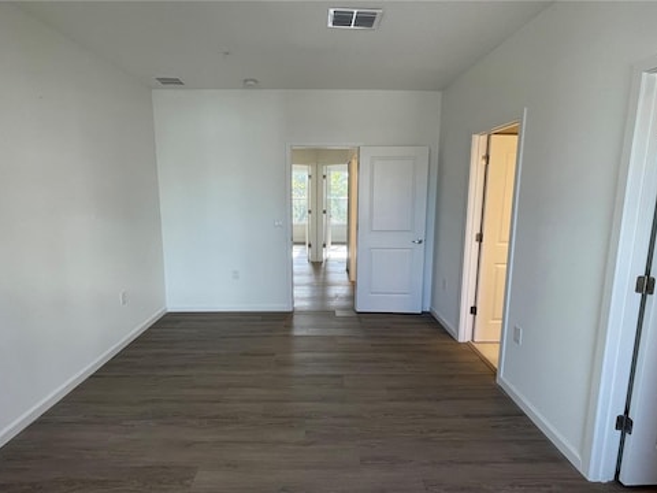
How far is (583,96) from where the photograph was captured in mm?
1957

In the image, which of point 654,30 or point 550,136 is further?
point 550,136

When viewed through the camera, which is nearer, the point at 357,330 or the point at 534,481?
the point at 534,481

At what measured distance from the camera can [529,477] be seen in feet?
6.41

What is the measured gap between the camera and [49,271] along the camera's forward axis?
2.51 metres

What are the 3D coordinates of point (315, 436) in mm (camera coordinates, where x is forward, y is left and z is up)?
(2273, 80, -1161)

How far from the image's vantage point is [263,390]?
109 inches

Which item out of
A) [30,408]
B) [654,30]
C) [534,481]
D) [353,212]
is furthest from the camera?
[353,212]

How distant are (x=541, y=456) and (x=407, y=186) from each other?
9.47 feet

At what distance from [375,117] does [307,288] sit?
2752 mm

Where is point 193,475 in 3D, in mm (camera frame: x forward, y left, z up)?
(1954, 711, -1209)

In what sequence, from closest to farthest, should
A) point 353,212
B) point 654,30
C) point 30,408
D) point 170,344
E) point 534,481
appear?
point 654,30
point 534,481
point 30,408
point 170,344
point 353,212

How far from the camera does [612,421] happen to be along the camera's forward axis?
1877mm

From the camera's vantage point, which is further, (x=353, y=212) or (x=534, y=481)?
(x=353, y=212)

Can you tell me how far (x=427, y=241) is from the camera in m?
4.44

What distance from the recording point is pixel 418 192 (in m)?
4.29

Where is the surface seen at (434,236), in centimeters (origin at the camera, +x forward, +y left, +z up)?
(440, -125, 12)

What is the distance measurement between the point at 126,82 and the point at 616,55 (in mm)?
3789

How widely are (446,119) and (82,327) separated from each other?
3945 mm

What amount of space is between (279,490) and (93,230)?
2.43 m

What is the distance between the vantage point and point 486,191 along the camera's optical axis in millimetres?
3408

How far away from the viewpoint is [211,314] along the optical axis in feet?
14.7

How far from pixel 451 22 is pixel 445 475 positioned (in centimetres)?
272
